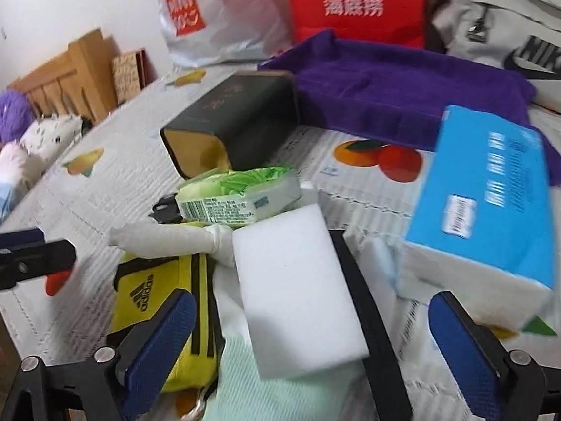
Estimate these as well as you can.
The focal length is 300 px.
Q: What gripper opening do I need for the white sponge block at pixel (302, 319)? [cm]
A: 4.9
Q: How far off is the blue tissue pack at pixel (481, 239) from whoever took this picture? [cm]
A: 13.2
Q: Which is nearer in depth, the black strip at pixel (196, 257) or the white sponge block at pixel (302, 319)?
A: white sponge block
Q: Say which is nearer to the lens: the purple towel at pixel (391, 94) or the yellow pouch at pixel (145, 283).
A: yellow pouch
